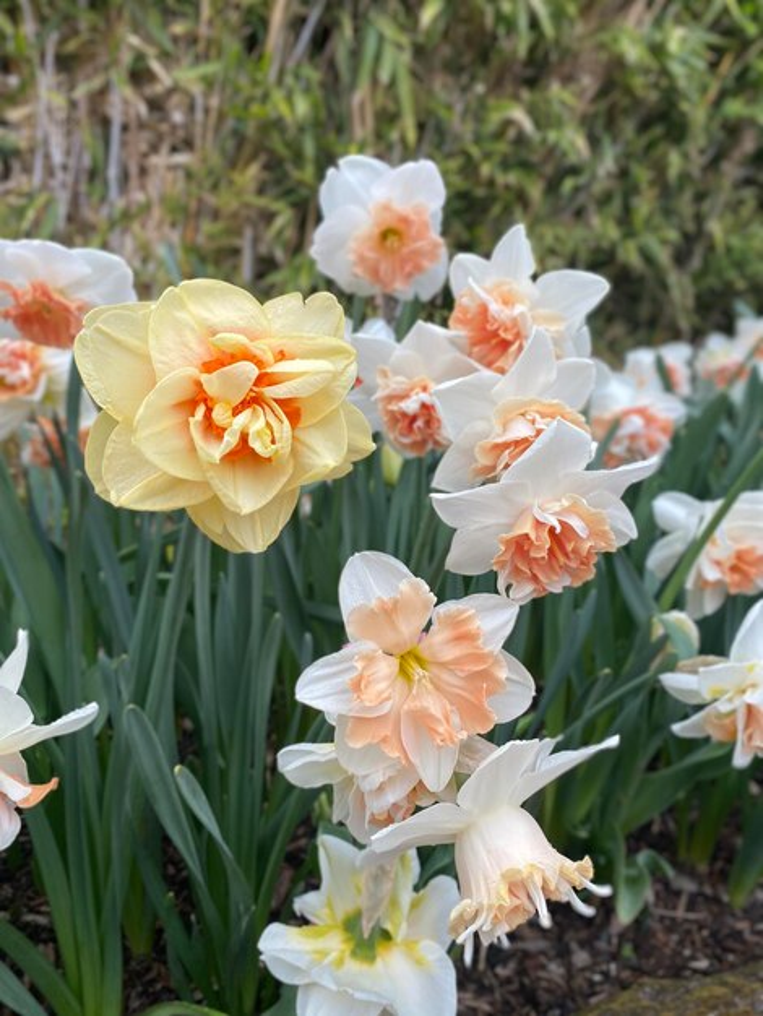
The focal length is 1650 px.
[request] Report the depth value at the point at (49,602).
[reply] around 76.6 cm
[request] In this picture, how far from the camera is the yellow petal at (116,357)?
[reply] around 56.2 cm
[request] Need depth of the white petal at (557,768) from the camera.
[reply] around 59.3 cm
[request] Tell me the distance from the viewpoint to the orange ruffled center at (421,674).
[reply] around 57.3 cm
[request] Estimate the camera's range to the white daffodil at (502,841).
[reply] around 57.6 cm
